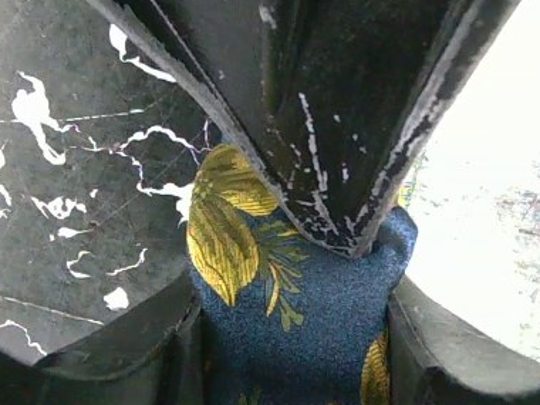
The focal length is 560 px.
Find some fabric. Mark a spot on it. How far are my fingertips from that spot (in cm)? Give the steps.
Where the fingertips would meet: pixel (303, 260), depth: about 14.9 cm
Fabric: pixel (297, 374), depth: about 10.1 cm
Forward = object depth - fingertip depth = 10.1 - 14.9 = -4.8 cm
Right of the fingertips: about 0.0 cm
Down from the fingertips: about 1.5 cm
Total distance = sqrt(forward^2 + right^2 + down^2) = sqrt((-4.8)^2 + 0.0^2 + 1.5^2) = 5.0 cm
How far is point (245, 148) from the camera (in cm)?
9.0
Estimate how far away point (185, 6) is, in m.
0.071
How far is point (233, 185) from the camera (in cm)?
10.5
